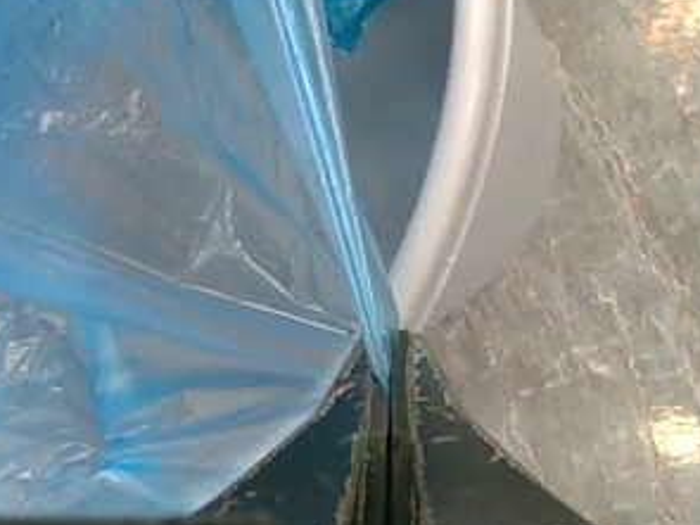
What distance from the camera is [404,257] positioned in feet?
0.56

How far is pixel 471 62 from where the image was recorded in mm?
164

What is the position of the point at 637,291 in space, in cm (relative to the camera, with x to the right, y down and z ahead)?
(13.0, 1.3, 41.5)

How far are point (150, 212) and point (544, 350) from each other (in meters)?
0.26

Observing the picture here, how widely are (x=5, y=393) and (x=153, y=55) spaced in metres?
0.08

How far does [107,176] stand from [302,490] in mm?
142

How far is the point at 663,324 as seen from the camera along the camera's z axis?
1.350 ft

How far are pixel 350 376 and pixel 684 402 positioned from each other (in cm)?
32.5

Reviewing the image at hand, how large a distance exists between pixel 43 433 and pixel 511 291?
26.5 centimetres

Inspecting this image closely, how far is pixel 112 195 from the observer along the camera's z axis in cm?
21.3

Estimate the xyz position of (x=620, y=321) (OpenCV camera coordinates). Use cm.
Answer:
(12.3, 2.7, 41.8)

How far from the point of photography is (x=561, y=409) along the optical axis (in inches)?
16.91

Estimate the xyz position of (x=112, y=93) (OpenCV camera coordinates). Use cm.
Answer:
(-5.3, -3.8, 21.3)

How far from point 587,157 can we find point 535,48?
56mm

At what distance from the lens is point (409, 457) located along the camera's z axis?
97 millimetres

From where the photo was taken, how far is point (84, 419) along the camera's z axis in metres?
0.21

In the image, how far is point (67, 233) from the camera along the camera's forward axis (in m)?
0.21

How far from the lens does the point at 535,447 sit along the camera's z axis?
17.11 inches
